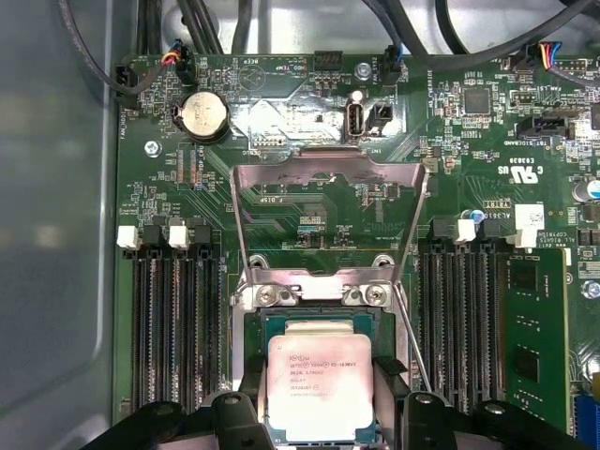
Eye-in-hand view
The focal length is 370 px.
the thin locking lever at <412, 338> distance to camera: 16 cm
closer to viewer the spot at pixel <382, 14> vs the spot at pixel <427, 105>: the spot at pixel <382, 14>
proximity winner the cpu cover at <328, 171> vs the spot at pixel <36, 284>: the spot at pixel <36, 284>
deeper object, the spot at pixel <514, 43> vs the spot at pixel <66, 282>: the spot at pixel <514, 43>
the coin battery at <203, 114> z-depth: 16 cm
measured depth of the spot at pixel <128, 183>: 17 cm
